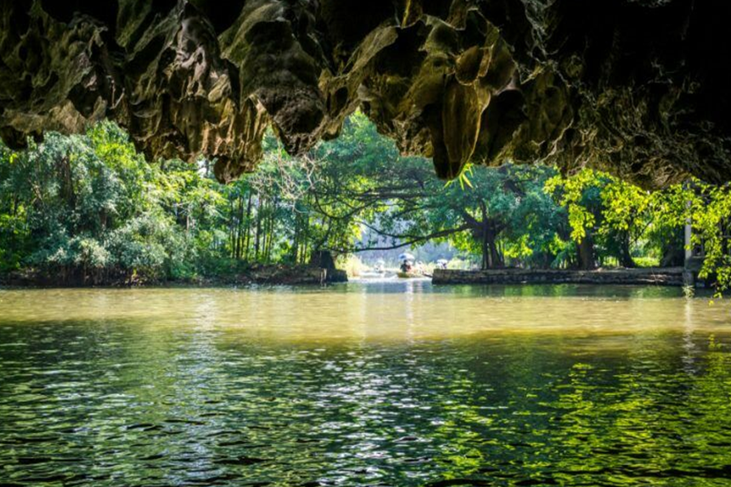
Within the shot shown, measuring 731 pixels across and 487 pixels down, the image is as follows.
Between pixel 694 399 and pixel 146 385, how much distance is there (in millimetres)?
7818

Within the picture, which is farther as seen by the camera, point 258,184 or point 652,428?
point 258,184

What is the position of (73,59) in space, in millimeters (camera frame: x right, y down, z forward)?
(-3091, -1948, 9702)

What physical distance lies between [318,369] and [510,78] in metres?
6.83

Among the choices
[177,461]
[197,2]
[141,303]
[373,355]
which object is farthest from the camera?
[141,303]

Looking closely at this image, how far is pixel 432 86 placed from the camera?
10.1 meters

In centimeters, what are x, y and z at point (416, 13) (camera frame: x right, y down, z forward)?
(38, -170, 668)

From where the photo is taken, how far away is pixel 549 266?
57.6 metres

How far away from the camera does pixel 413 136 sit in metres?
11.6

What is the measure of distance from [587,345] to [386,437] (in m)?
9.54

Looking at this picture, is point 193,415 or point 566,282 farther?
point 566,282

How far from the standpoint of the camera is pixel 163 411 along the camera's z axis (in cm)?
1152

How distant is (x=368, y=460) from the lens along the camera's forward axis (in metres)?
8.90

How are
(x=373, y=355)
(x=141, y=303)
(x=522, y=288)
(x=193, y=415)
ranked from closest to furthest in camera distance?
(x=193, y=415) → (x=373, y=355) → (x=141, y=303) → (x=522, y=288)

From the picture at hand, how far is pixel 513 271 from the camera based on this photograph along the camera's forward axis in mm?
50334

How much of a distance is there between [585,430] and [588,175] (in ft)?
55.5

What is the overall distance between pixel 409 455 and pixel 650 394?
4857 mm

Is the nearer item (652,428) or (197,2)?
(197,2)

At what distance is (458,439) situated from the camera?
9783 mm

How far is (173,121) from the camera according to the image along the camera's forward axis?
1140cm

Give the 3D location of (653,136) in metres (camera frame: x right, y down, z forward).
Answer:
(3.22, -1.20, 10.03)

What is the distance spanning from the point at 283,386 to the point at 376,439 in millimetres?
3841

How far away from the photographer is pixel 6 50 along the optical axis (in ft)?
29.8
